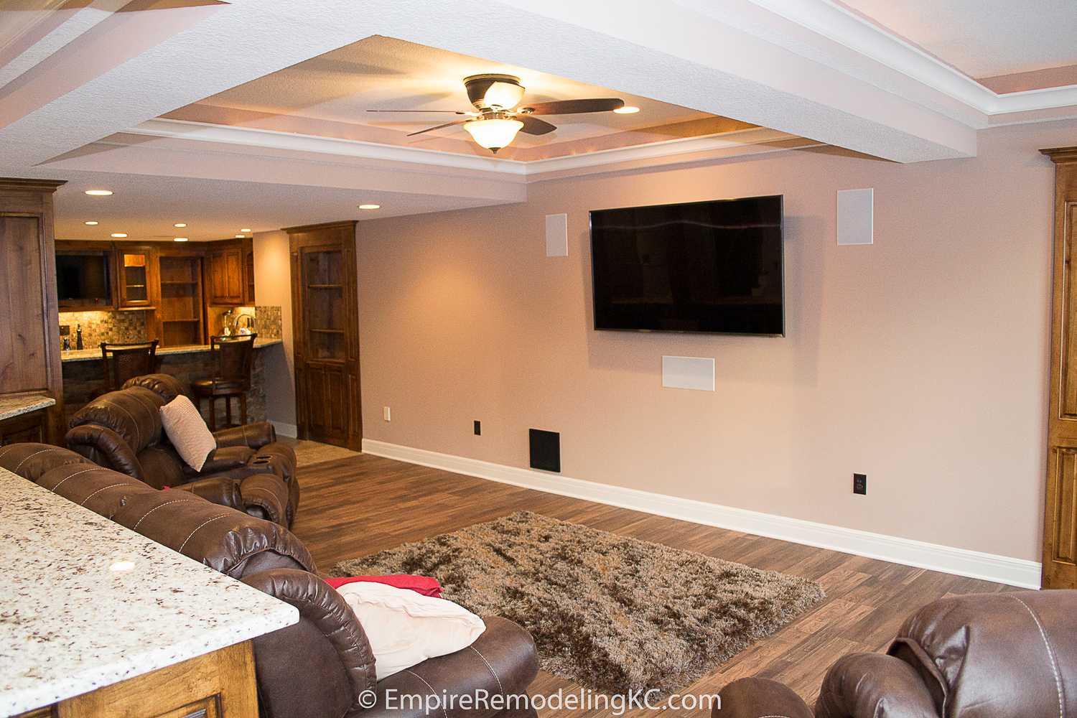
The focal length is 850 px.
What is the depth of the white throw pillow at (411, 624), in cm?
222.7
